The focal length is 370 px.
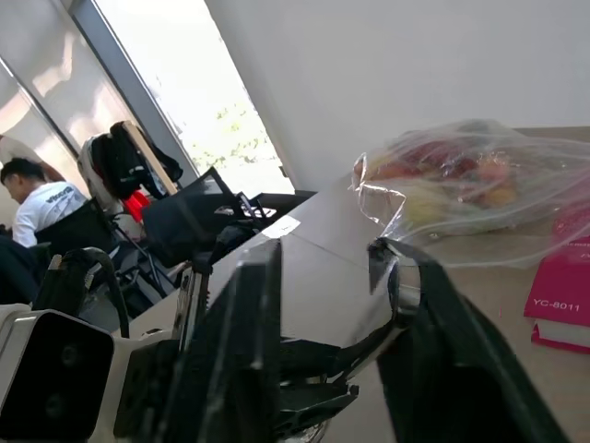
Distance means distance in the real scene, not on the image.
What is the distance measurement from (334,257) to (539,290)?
0.286 m

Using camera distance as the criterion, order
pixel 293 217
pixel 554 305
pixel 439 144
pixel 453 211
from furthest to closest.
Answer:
pixel 293 217, pixel 439 144, pixel 453 211, pixel 554 305

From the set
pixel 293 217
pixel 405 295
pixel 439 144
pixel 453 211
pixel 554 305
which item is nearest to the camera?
pixel 405 295

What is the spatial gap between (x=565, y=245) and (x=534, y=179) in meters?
0.076

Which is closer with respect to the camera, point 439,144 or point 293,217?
point 439,144

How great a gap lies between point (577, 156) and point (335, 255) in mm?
314

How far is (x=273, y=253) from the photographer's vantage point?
8.5cm

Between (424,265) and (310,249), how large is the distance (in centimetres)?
53.0

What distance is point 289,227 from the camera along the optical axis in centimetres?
73.7

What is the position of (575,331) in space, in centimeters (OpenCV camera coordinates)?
(21.0, 8.2, 26.1)

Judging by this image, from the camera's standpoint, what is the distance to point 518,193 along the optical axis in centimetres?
34.0

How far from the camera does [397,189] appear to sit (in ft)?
1.351

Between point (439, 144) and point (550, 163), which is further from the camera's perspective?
point (439, 144)

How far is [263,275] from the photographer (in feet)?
0.247

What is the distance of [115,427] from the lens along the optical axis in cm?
15.6

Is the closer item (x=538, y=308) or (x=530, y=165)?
(x=538, y=308)

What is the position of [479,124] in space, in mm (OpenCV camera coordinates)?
(265, -134, 498)

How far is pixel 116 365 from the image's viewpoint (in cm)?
16.1

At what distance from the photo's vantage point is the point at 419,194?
0.381 m

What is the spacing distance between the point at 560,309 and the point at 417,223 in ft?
0.432

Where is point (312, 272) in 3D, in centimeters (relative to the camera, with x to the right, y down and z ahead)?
(3.5, 7.7, 53.4)

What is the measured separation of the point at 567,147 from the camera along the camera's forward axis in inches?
14.40
